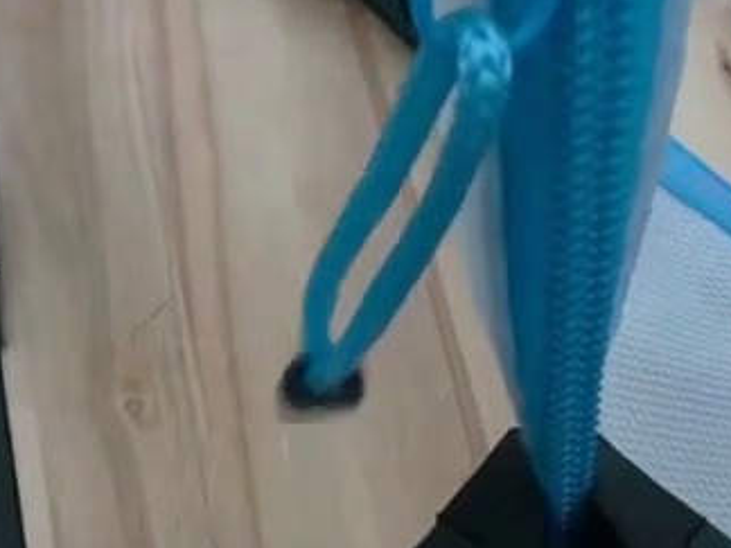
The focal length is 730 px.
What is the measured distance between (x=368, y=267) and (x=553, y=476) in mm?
180

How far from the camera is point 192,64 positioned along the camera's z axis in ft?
0.928

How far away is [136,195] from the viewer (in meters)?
0.260

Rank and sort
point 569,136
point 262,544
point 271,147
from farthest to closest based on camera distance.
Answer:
1. point 271,147
2. point 262,544
3. point 569,136

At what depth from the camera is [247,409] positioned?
0.781 feet

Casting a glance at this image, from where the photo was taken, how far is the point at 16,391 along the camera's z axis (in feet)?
0.754

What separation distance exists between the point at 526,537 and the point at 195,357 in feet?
0.615

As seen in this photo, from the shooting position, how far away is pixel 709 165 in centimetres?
31.1

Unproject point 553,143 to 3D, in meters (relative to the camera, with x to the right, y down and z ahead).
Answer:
(0.017, -0.012, 0.065)

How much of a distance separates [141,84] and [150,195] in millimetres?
43

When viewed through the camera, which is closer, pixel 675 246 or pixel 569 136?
pixel 569 136

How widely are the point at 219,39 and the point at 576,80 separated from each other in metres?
0.249

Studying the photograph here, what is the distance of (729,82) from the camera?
332 mm

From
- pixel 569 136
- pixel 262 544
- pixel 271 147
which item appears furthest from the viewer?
pixel 271 147

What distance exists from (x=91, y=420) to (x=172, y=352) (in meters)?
0.030

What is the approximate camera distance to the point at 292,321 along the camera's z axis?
9.90 inches

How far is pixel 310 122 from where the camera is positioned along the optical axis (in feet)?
0.926

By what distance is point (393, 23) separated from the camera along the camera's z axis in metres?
0.294

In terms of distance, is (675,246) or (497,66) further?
(675,246)

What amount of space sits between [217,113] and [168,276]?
6.5cm

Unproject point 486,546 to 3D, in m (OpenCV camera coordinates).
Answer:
(0.011, 0.025, 0.065)

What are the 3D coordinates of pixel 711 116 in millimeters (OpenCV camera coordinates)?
(159, -73, 322)
